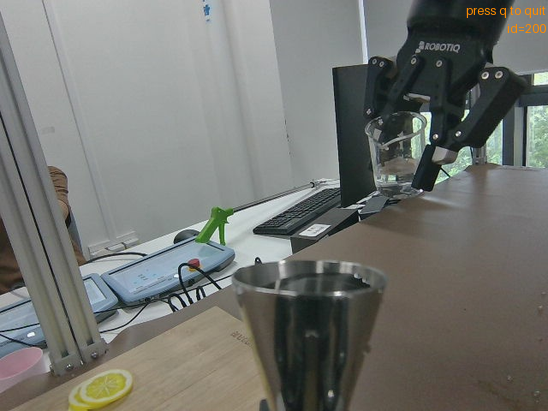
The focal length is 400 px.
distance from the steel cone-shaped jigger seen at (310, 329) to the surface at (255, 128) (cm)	251
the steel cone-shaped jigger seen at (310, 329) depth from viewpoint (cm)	11
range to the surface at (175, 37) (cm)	259
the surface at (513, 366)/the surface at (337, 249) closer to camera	surface at (513, 366)
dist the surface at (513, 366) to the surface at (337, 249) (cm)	40
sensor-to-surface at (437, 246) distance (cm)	74
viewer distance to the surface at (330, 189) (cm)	152
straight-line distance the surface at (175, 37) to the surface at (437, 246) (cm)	239
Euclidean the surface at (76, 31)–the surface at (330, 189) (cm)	176
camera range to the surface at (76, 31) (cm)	223
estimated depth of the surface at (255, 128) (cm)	256
